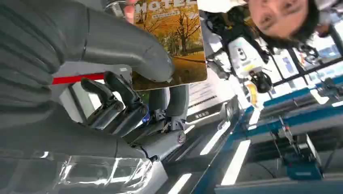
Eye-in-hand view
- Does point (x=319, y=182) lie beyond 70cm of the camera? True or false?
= true
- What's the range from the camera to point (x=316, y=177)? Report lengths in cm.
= 114.0
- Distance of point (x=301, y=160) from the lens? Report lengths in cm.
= 121.6
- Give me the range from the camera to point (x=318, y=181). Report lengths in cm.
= 112.7
